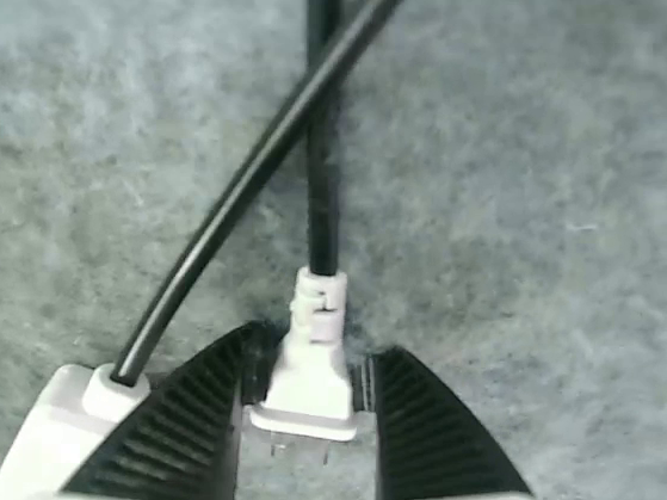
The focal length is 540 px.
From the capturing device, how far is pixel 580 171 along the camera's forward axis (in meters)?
0.10

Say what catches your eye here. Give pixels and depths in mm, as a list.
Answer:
- white plug (306,384): 112 mm

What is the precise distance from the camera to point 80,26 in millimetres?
85

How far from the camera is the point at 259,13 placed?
0.279 ft

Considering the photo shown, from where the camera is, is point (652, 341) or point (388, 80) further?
point (652, 341)

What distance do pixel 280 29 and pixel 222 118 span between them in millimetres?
18

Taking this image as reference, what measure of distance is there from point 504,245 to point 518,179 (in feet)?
0.04

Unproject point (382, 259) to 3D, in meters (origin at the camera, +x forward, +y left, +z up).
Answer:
(0.107, -0.010, -0.002)

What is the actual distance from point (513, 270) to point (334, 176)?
0.04m

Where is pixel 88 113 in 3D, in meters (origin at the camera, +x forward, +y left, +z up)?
(0.093, 0.042, 0.023)

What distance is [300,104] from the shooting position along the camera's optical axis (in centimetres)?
8.7

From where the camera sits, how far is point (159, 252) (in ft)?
0.35

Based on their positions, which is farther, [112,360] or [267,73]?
[112,360]

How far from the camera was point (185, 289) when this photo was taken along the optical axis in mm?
105

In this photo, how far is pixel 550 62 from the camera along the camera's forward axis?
8.7cm

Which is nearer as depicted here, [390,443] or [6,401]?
[390,443]

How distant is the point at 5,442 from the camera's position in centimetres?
13.3

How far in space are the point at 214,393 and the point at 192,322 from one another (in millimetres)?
21
